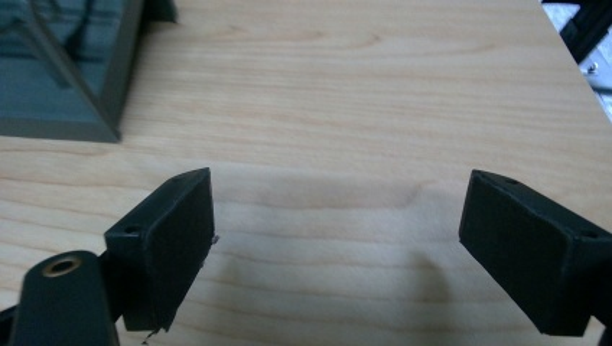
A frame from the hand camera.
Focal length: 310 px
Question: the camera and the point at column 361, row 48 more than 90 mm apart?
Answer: Yes

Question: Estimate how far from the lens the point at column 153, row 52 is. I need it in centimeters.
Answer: 17.1 cm

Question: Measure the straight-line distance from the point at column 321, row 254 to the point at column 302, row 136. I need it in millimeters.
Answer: 54 mm

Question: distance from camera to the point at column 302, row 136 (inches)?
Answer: 5.5 in

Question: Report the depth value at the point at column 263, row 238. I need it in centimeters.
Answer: 11.4 cm

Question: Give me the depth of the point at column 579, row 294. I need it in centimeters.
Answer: 6.2 cm

